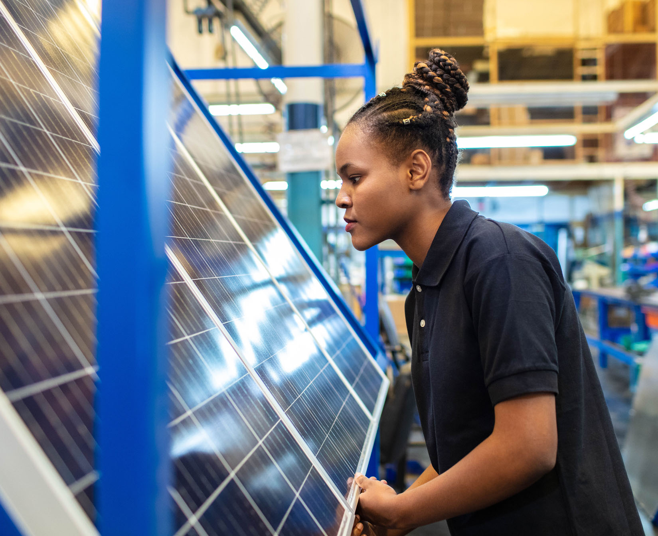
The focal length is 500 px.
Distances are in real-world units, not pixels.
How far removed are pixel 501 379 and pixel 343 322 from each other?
1283 millimetres

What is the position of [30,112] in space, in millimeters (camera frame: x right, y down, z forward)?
(-548, -285, 919)

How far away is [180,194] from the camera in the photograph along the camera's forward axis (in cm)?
136

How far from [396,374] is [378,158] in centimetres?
310

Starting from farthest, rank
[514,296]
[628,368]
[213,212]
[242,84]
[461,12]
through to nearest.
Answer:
[242,84]
[461,12]
[628,368]
[213,212]
[514,296]

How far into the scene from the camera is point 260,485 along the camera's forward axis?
882mm

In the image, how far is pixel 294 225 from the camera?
4.50 metres

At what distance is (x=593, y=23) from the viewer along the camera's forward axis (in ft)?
41.0

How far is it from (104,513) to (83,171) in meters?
0.75

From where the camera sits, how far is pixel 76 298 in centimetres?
76

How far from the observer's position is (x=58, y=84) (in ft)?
3.67

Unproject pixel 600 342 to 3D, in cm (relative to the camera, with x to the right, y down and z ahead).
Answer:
(447, 123, 825)

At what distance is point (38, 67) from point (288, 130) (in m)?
3.48

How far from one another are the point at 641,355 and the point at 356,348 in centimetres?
648

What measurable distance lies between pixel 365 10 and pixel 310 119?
1913mm

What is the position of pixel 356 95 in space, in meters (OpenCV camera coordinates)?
(0.25, -1.53, 4.45)

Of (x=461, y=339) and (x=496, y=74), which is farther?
(x=496, y=74)

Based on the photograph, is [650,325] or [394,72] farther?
[394,72]

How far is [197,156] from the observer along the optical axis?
5.45 feet

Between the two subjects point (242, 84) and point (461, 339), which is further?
point (242, 84)

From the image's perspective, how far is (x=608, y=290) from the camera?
8875mm

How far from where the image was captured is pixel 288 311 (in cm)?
155

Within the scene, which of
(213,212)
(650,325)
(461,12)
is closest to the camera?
(213,212)
